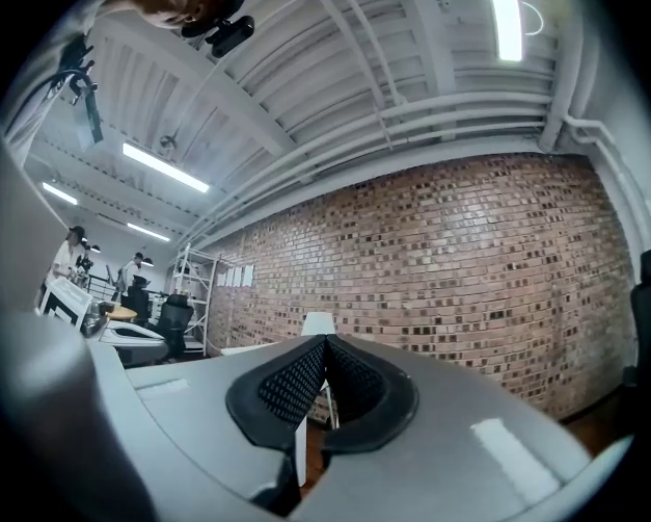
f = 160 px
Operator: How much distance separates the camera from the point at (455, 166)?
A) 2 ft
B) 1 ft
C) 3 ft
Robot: C) 3 ft
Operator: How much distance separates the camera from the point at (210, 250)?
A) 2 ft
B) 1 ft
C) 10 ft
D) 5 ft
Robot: C) 10 ft
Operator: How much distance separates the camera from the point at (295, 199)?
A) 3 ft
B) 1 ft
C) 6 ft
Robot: C) 6 ft
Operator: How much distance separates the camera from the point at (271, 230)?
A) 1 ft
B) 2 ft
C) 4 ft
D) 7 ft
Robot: D) 7 ft
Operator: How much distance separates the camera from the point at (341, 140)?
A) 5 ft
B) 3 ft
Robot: A) 5 ft
